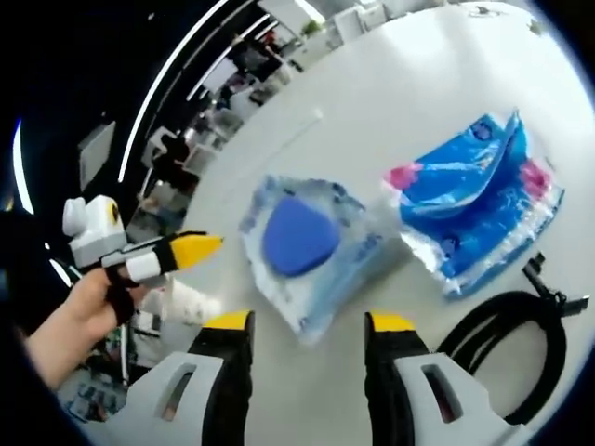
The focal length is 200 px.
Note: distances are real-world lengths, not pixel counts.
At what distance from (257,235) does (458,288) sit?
229mm

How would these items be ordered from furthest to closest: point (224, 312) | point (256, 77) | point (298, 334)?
point (256, 77) → point (224, 312) → point (298, 334)

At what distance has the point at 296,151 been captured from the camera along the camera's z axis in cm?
30.8

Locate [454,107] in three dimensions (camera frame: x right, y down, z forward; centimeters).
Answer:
(15.8, -12.9, 13.6)

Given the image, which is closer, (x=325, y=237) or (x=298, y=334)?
(x=298, y=334)

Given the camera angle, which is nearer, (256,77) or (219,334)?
(219,334)

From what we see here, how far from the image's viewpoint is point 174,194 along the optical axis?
3214 mm

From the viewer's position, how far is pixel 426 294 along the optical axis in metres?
0.105

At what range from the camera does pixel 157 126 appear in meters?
3.075

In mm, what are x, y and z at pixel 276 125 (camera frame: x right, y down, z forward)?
(-78, -262, 455)

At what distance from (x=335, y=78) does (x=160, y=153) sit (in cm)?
329.9

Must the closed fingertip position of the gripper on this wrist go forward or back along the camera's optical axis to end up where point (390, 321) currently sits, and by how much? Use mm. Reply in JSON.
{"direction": "back", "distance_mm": 44}

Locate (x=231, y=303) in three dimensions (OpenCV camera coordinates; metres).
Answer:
(-0.104, 0.105, 0.244)

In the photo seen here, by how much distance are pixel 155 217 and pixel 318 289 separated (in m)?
4.714

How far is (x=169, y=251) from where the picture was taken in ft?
0.462

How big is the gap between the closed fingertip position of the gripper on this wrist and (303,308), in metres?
0.025

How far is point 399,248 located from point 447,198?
0.052 m

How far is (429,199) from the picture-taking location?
115mm

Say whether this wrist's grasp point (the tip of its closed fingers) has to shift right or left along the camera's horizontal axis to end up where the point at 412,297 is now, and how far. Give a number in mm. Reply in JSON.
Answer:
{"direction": "right", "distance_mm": 58}

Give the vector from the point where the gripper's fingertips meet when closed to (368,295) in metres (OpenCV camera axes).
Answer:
(0.034, -0.005, 0.005)

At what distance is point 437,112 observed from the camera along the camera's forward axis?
150 millimetres

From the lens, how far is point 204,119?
2784 millimetres

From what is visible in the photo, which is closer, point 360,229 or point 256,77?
point 360,229

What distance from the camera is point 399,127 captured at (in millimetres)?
180

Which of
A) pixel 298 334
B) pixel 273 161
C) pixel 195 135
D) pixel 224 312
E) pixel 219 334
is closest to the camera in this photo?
pixel 219 334

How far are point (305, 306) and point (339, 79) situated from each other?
455mm

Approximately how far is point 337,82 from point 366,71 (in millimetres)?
80
